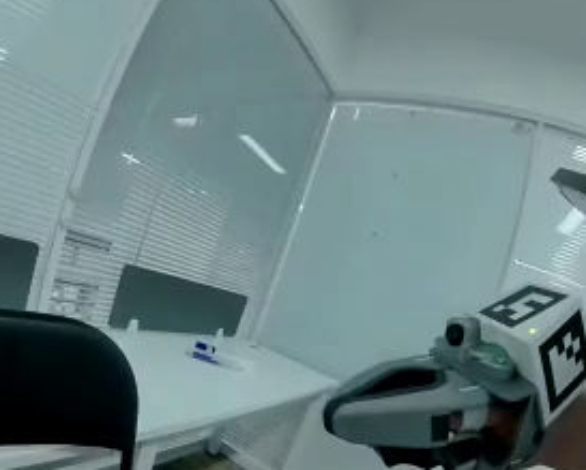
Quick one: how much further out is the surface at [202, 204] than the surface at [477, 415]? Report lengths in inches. ~46 inches
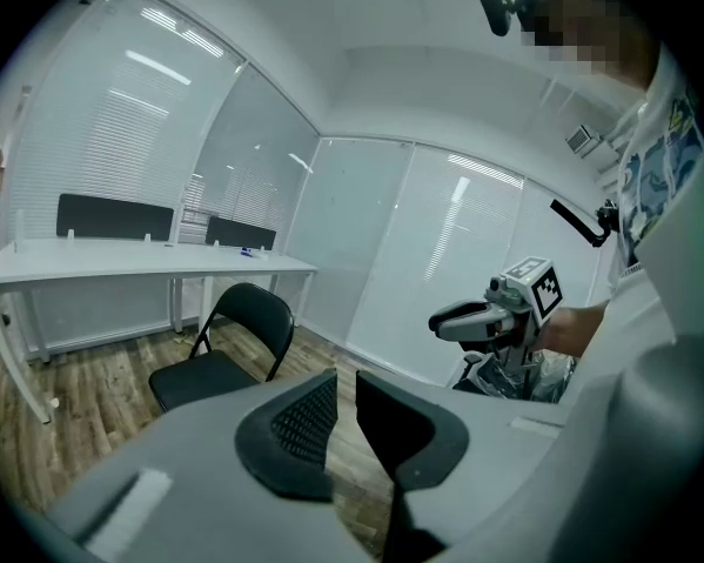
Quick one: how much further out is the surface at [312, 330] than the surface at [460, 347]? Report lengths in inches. ~20 inches
